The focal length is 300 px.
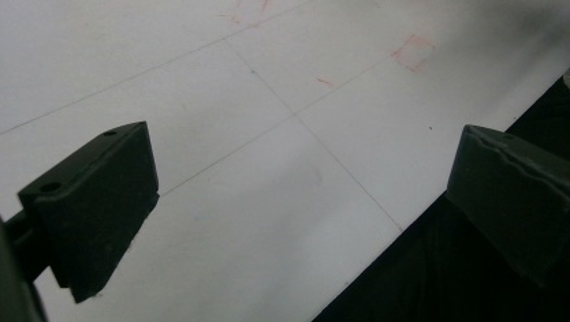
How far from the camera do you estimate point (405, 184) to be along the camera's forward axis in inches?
7.98

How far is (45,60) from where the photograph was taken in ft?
0.69

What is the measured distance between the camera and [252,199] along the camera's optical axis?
183 mm

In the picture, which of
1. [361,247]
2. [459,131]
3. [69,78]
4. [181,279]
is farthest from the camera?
[459,131]

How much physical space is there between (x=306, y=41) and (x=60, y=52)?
18.9 cm

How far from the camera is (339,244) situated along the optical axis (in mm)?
178

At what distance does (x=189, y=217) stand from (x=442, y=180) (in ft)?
0.56

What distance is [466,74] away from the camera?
26.2 cm

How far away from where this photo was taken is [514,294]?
180mm

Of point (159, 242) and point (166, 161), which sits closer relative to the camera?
point (159, 242)

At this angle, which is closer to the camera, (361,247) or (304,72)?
(361,247)

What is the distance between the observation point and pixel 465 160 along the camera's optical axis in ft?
0.28

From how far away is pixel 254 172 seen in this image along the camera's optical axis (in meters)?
0.19

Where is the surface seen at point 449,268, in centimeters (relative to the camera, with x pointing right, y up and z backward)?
(10.5, -6.9, -18.9)

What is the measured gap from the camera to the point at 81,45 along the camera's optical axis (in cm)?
22.1

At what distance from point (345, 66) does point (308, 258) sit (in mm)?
159

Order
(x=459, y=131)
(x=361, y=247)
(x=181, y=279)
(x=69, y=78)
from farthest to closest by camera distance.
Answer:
1. (x=459, y=131)
2. (x=69, y=78)
3. (x=361, y=247)
4. (x=181, y=279)

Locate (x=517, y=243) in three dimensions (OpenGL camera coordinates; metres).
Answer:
(0.057, -0.020, -0.072)

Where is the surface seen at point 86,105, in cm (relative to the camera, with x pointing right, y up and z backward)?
(-13.4, 3.7, -19.8)

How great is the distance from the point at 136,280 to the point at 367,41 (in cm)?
25.2

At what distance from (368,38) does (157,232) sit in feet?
0.76

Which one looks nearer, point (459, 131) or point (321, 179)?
point (321, 179)

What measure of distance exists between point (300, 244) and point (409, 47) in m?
0.21
